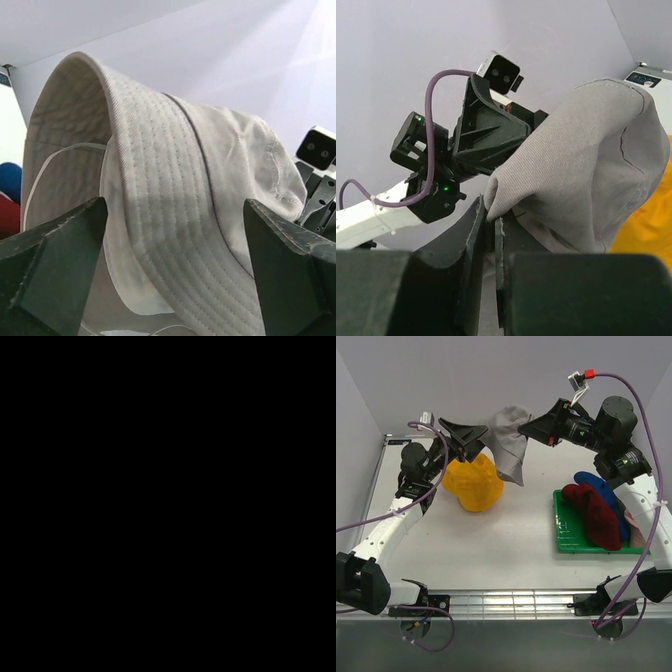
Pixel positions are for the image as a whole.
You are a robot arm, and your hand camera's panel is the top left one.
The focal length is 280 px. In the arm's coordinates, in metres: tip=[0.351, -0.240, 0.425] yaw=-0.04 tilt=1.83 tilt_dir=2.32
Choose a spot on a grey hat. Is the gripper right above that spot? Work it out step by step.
Grey hat: at (189, 213)
Going straight down, the gripper lands at: (173, 204)
Error right in the picture: about 0.005 m
Error up in the picture: about -0.011 m
Picture right, in the arm's axes = (cos(yaw), sin(yaw)) = (cos(-0.04), sin(-0.04)) = (0.999, -0.040)
Picture up, in the arm's axes = (-sin(yaw), cos(yaw)) = (0.040, 0.999)
Move = error right * picture right + error up * picture up = 0.005 * (0.999, -0.040) + (-0.011) * (0.040, 0.999) = (0.005, -0.011) m
Goal = tip + move = (0.351, -0.240) + (0.005, -0.011) = (0.356, -0.251) m
Distance to move = sqrt(0.005^2 + (-0.011)^2) = 0.012 m
Lined up (within 0.02 m)? 0.012 < 0.02, so yes
